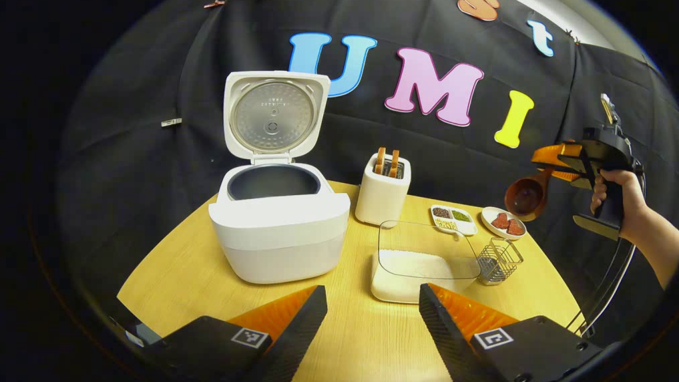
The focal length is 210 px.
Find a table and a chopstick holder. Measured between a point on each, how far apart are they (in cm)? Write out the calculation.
Table: pixel (356, 348), depth ~ 25.7 cm
Chopstick holder: pixel (382, 196), depth ~ 53.6 cm
Gap across the image ~ 28.1 cm
Depth gap = 53.6 - 25.7 = 27.9 cm
Distance = sqrt(gap across the image**2 + depth gap**2) = sqrt(28.1**2 + 27.9**2) = 39.6 cm
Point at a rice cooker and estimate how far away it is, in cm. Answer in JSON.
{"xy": [279, 231], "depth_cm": 27.1}
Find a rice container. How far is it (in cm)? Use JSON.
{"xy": [424, 268], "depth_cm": 44.6}
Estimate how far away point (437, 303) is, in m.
0.11
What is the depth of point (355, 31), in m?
0.56
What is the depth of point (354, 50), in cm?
60.4
